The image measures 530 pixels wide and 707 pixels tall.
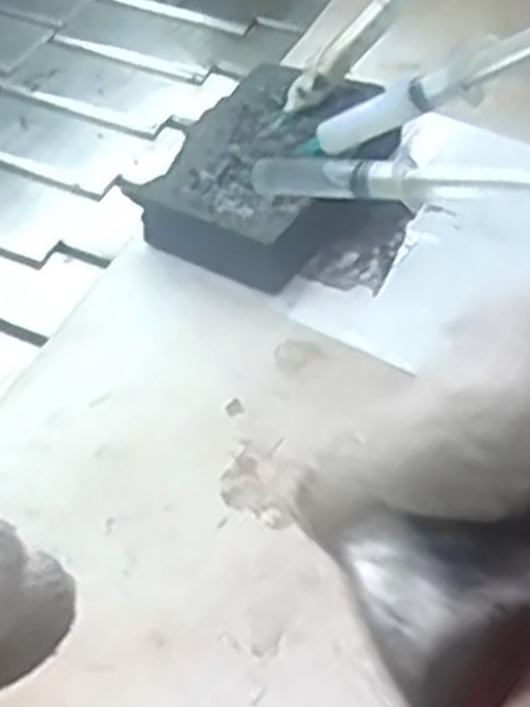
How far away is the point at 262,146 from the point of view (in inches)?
20.14

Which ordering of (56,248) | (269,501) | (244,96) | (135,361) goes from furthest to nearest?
(56,248) > (244,96) > (135,361) > (269,501)

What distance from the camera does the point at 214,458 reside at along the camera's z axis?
1.416 ft

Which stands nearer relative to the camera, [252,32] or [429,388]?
[429,388]

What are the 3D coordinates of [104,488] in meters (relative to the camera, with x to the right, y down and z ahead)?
(-0.065, 0.054, 0.424)

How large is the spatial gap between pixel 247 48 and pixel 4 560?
634mm

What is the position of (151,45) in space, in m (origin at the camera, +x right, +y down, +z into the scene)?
(-0.082, -0.223, 0.744)

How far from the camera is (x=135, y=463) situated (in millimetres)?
432

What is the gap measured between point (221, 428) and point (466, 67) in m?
0.185

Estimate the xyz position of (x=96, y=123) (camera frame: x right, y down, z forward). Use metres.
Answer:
(-0.110, -0.150, 0.671)

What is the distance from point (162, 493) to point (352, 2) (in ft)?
1.271

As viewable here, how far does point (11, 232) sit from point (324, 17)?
247mm

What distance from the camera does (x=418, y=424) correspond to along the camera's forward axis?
0.437 metres

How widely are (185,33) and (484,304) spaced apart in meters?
0.385

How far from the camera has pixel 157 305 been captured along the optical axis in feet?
1.599

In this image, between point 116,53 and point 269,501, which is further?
point 116,53

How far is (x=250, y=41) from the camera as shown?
0.738m

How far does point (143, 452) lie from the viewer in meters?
0.435

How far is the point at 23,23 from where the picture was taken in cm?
75.5

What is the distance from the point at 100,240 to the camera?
59.7 centimetres

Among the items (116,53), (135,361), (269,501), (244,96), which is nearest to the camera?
(269,501)

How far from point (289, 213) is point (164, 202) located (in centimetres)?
6.1

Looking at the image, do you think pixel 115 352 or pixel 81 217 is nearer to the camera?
pixel 115 352
